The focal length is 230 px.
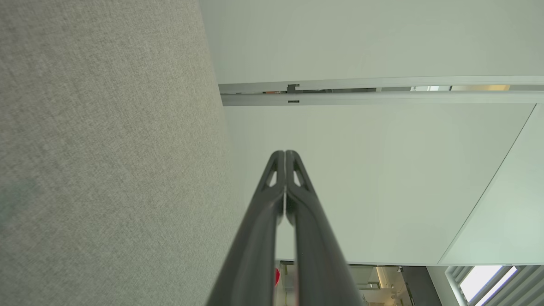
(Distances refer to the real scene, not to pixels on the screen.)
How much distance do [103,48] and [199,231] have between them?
227 millimetres

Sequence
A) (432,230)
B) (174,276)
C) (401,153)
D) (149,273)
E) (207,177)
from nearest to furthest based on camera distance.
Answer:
1. (149,273)
2. (174,276)
3. (207,177)
4. (401,153)
5. (432,230)

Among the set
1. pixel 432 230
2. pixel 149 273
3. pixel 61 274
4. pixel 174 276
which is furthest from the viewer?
pixel 432 230

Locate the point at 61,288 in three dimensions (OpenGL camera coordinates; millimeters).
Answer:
(-128, -82, -132)

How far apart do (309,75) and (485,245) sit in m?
1.110

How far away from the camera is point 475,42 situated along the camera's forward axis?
556 mm

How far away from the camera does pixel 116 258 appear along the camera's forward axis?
17.1cm

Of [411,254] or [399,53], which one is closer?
[399,53]

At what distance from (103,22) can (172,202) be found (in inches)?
6.65

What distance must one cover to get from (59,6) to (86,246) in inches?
5.96

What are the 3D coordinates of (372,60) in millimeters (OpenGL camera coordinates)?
(278, 255, -598)

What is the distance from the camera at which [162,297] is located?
0.222 m

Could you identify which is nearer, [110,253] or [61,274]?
[61,274]

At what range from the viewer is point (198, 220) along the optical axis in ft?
0.960

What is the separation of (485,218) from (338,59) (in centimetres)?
89.5

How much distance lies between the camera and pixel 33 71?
11.5cm

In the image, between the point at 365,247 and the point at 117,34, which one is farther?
the point at 365,247

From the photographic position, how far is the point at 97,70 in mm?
152

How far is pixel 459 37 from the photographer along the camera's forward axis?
0.555 metres

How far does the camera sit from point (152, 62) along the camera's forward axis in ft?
0.680

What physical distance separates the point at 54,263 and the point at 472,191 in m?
1.111

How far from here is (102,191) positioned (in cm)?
15.9

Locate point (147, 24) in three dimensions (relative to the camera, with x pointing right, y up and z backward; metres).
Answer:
(-0.113, 0.118, -0.200)
